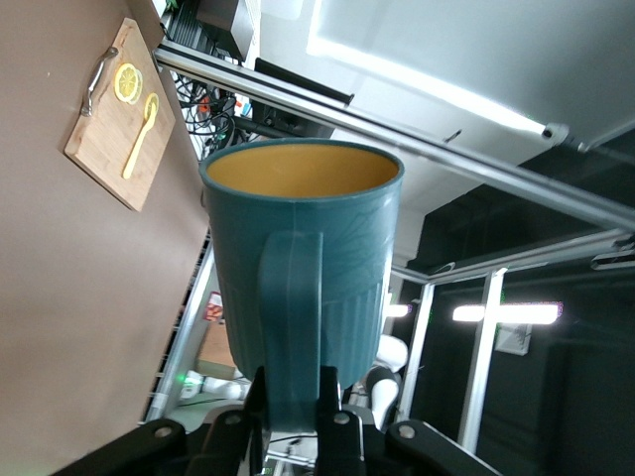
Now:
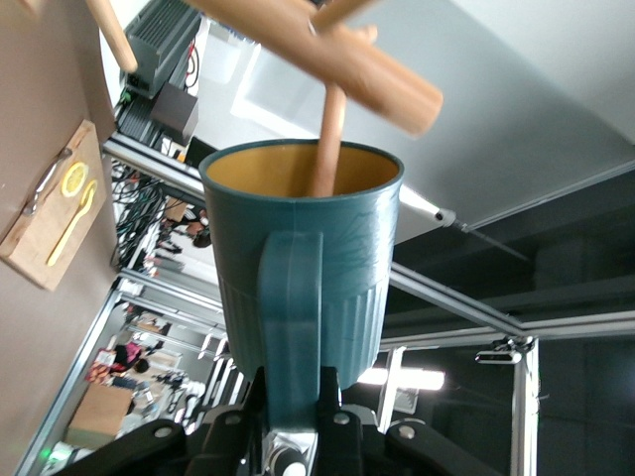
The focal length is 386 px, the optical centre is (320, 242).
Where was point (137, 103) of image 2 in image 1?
[185, 10]
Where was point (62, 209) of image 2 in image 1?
[123, 118]
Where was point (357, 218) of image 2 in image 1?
moved
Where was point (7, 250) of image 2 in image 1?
[73, 149]
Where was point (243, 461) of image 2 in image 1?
on the gripper
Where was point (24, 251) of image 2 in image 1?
[91, 154]
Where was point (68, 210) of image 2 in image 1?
[132, 122]
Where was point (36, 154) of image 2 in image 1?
[77, 45]
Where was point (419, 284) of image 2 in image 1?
[514, 178]
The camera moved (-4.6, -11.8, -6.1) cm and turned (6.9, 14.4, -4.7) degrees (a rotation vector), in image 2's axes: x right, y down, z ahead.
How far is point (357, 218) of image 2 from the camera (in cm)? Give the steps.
In image 1: it moved, so can't triangulate
Depth: about 12.0 cm
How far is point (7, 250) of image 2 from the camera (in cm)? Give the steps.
In image 1: (73, 149)
Lens distortion: small
Without the rotation = (73, 149) rotated by (-6.9, -14.4, 4.7) degrees = (-74, 154)
Parallax in y = 154 - 250 = -96 px
Pixels from centre = 154 - 242 = -88 px
Depth = (focal length * move down - pixels from centre * move ahead) / parallax = (386 * (-11.8) - (-88) * (-6.1)) / (-96) = (-4554.8 - 536.8) / (-96) = -5091.6 / (-96) = 53.0 cm
